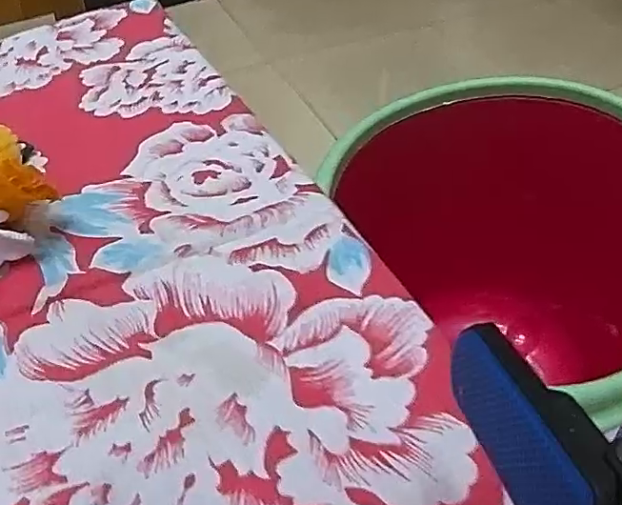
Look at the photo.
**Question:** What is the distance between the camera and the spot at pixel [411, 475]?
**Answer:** 18.5 centimeters

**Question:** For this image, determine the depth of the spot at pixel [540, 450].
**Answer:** 8.3 centimeters

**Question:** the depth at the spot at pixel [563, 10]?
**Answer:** 165.8 centimeters

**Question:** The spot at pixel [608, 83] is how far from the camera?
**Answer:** 136.3 centimeters

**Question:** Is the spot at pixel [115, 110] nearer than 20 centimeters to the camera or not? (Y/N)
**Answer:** N

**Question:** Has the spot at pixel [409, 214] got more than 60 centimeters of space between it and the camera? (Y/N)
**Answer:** N

